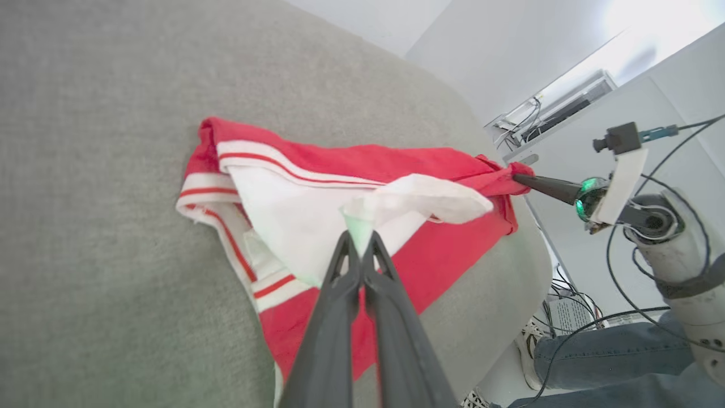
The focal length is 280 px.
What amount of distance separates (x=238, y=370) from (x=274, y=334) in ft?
0.081

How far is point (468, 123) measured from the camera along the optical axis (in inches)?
19.82

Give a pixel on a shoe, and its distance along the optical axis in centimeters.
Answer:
(529, 340), 87.9 centimeters

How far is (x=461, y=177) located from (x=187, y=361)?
32.8 cm

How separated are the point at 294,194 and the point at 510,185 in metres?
0.345

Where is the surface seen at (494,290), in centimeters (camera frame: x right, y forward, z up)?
(15.5, 32.1, -11.2)

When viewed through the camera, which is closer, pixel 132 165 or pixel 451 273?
pixel 132 165

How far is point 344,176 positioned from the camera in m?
0.226

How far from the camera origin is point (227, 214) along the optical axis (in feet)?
0.553

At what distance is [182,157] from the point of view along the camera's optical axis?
17.1 centimetres

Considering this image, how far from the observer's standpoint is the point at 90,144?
0.481ft

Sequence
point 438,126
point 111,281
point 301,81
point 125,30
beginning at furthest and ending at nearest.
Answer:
1. point 438,126
2. point 301,81
3. point 125,30
4. point 111,281

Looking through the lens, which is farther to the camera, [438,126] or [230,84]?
[438,126]

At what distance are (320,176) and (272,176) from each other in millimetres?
40

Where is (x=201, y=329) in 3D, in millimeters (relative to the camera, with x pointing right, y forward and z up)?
(-81, 141, -70)

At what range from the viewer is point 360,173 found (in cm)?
24.1

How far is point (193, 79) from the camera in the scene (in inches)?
7.97

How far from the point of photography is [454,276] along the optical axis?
28.2 centimetres
